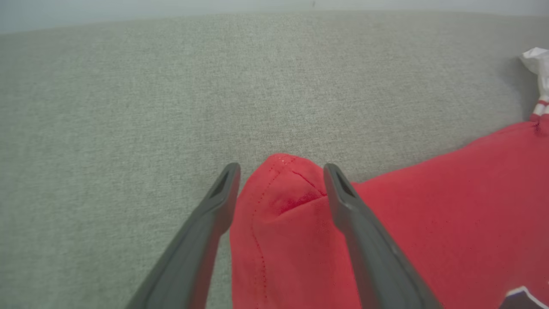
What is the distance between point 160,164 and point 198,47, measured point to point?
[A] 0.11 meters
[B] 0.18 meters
[A] 0.11 meters
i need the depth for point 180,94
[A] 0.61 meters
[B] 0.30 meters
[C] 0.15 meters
[C] 0.15 meters
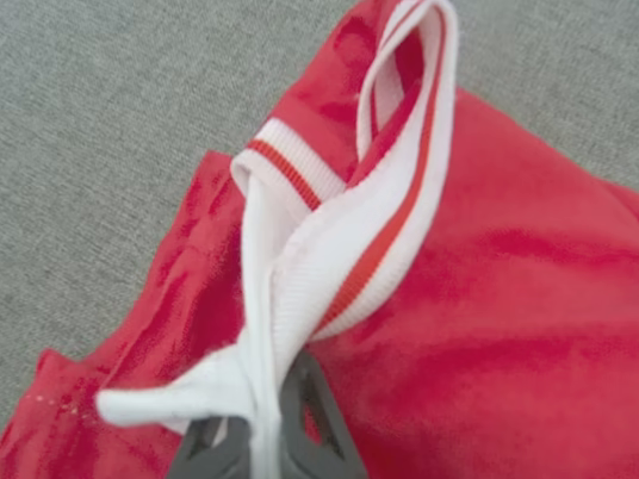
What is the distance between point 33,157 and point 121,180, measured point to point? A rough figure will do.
0.03 meters
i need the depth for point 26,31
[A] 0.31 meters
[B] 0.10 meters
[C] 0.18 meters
[C] 0.18 meters
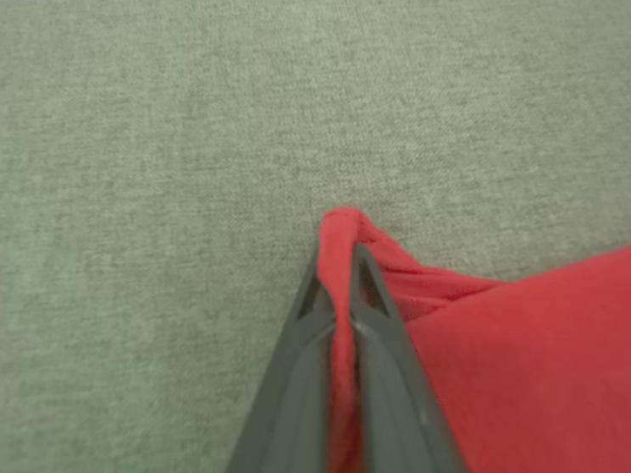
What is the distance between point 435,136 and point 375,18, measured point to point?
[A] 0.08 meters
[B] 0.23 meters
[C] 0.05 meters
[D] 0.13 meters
[C] 0.05 meters
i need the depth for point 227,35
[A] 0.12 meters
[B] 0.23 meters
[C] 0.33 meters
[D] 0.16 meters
[A] 0.12 meters
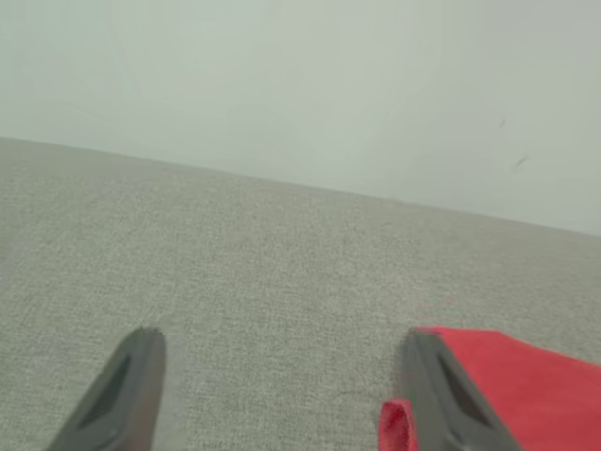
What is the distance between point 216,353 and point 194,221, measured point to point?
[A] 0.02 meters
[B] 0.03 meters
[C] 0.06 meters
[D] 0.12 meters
[D] 0.12 meters
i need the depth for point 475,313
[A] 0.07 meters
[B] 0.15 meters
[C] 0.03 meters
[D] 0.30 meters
[D] 0.30 meters
